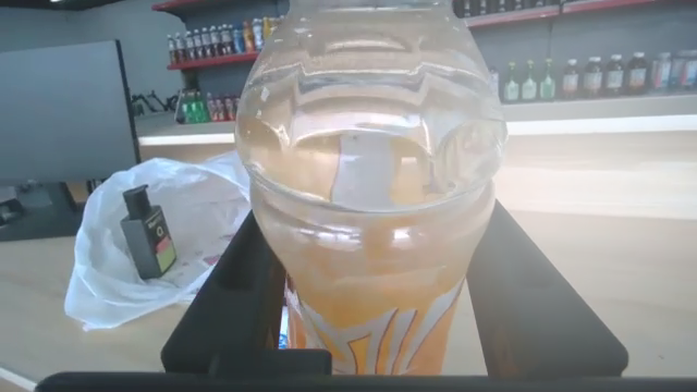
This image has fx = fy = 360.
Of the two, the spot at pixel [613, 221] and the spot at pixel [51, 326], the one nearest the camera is the spot at pixel [51, 326].
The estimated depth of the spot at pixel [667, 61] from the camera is 159.8 centimetres.
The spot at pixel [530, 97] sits 179.2 centimetres from the camera.
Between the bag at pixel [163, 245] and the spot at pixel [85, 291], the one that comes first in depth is the spot at pixel [85, 291].
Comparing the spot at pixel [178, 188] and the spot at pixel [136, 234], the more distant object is the spot at pixel [178, 188].
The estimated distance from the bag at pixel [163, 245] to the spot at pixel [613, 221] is 70.9 centimetres.
